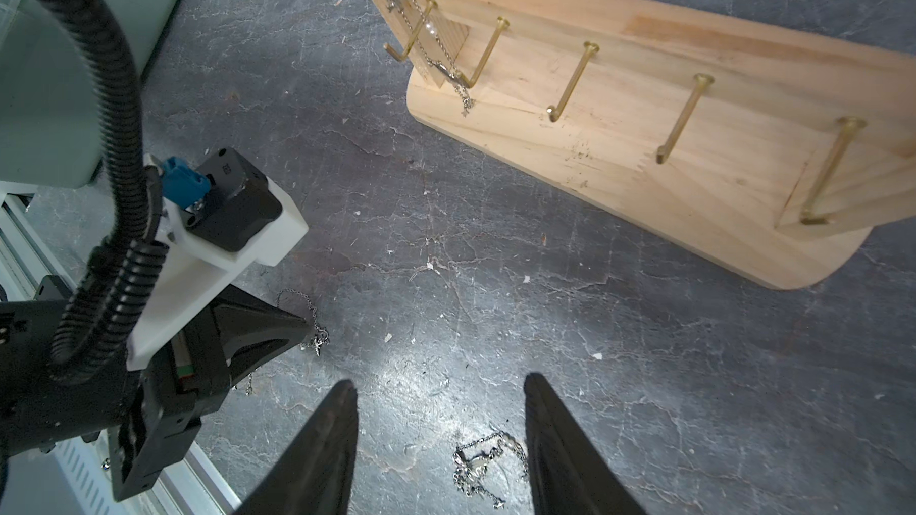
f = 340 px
Input: how far till the fingertips are even with the wooden stand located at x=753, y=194
Measure in inches. Round it. Use a full sentence.
Output: Along where the gripper points, the separation between its tips and the wooden stand is 4 inches.
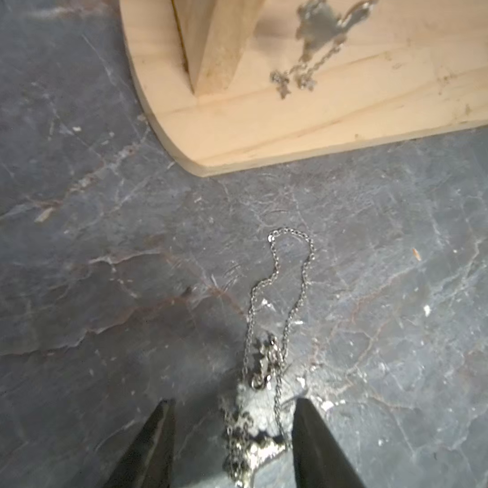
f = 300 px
Input: how far till the fingertips are even with the jewelry display stand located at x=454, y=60
Measure in inches. Round it. Use a full sentence.
Output: Along where the gripper points, the separation between its tips and the jewelry display stand is 4 inches.
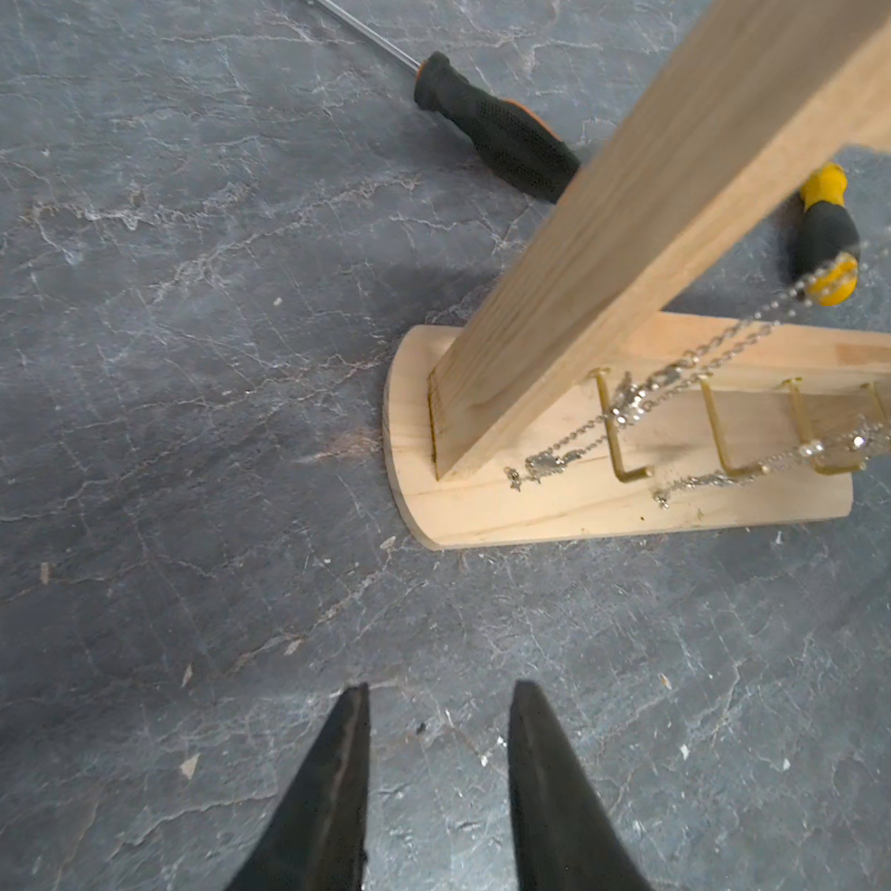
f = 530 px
Input: how far till the fingertips are even with the black-and-orange screwdriver
Measure in inches. Round it. Use a full sentence.
Output: Along where the gripper points, the separation between its tips and the black-and-orange screwdriver is 9 inches.
